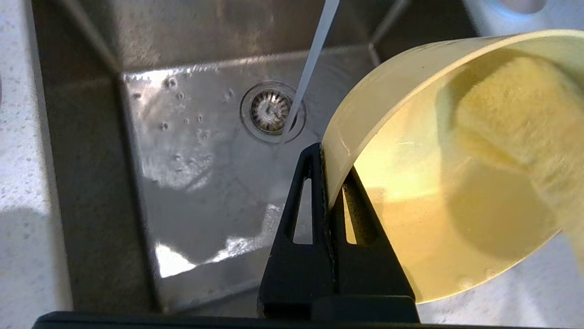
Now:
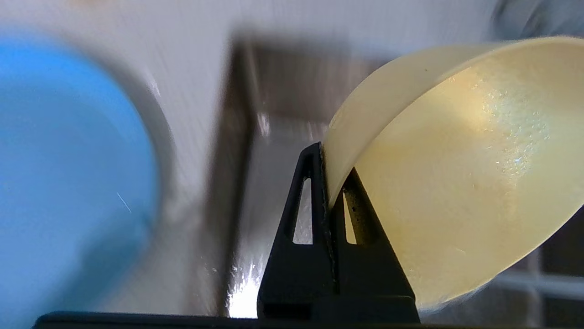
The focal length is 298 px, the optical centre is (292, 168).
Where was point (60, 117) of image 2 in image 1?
out of view
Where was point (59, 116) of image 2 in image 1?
out of view
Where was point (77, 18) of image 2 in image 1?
out of view
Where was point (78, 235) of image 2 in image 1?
out of view
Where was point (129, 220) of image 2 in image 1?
out of view
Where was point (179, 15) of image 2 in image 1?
out of view
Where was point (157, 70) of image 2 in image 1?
out of view
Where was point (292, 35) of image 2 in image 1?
out of view
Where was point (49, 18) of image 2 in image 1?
out of view
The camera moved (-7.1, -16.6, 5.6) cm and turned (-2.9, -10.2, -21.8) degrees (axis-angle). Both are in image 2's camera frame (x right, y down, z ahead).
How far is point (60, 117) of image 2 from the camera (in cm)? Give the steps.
In image 1: out of view, so can't triangulate
Depth ≈ 23.2 cm
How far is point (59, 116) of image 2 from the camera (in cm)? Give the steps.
In image 1: out of view, so can't triangulate
Depth ≈ 23.2 cm
